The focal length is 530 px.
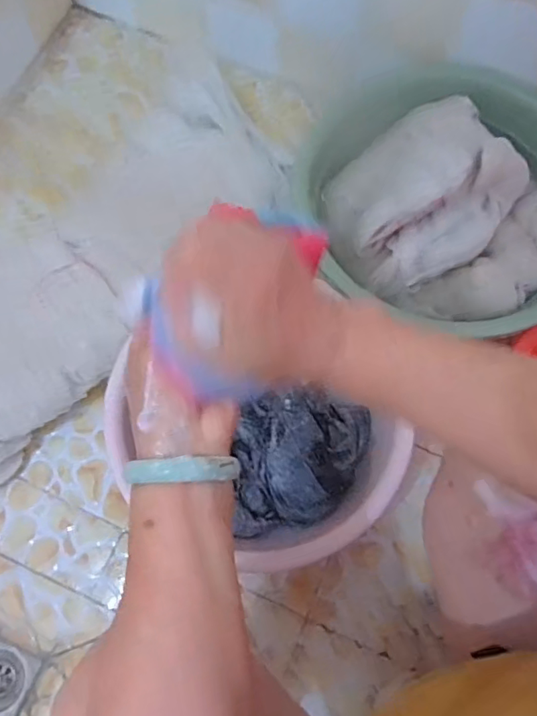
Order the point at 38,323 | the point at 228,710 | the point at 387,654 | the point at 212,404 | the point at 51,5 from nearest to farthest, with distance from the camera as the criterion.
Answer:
1. the point at 228,710
2. the point at 212,404
3. the point at 387,654
4. the point at 38,323
5. the point at 51,5

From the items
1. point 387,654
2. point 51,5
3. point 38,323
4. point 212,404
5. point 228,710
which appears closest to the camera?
point 228,710

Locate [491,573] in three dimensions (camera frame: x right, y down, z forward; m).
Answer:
(0.162, 0.157, 0.379)

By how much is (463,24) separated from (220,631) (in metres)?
0.88

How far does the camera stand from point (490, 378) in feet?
1.01

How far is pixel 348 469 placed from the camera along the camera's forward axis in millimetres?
714

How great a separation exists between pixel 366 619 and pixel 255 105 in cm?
91.5

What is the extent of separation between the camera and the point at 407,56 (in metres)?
0.87

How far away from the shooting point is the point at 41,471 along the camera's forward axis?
32.09 inches

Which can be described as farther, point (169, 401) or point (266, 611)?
point (266, 611)

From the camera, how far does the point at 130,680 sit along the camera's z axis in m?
0.27

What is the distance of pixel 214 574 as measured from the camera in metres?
0.32

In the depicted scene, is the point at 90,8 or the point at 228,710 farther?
the point at 90,8

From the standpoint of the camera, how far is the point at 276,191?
2.909ft

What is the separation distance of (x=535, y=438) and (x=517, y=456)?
14mm

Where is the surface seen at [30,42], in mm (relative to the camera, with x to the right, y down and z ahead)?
(-450, -595, 1039)

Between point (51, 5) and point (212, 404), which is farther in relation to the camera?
point (51, 5)

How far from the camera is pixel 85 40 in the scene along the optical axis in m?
1.08

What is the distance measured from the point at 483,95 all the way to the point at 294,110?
0.34 m

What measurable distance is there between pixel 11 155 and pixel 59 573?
73.0 cm

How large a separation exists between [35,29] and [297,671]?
1202mm

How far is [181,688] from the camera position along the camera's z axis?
0.919 ft

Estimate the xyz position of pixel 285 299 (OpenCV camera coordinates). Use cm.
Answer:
(1.0, -3.3, 31.3)
